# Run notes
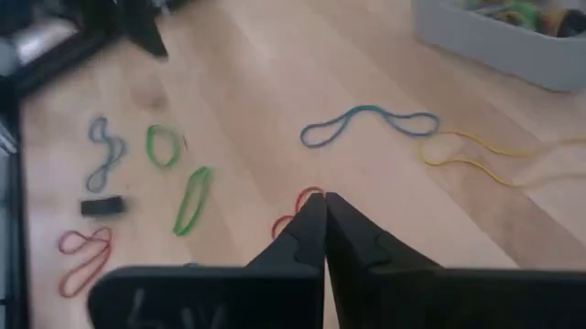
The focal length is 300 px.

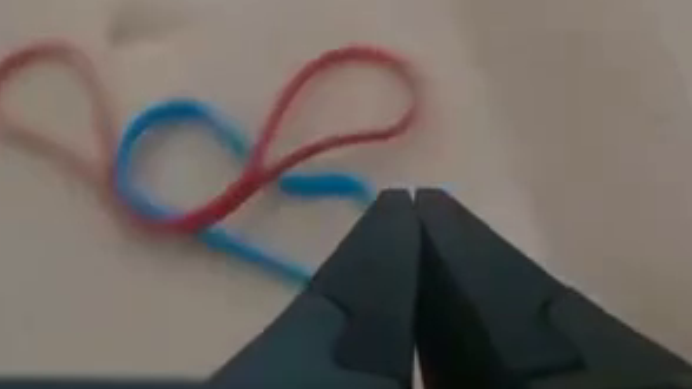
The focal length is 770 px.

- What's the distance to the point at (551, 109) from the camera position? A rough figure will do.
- 0.18 meters
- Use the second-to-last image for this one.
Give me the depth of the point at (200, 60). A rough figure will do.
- 0.42 meters
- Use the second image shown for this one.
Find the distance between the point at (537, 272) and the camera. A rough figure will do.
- 0.08 meters
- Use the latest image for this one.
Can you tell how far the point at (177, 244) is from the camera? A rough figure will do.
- 0.18 meters
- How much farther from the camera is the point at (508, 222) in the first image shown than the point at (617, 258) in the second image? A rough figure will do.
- 0.07 meters
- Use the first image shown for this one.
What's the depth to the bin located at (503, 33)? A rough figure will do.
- 0.26 meters
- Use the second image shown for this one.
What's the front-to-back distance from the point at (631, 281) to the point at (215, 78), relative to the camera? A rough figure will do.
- 0.03 meters
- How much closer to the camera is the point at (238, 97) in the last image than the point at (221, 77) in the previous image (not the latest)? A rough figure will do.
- 0.20 meters
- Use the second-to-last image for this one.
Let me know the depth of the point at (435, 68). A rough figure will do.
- 0.32 meters
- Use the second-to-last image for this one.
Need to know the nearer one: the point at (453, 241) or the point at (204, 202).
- the point at (453, 241)
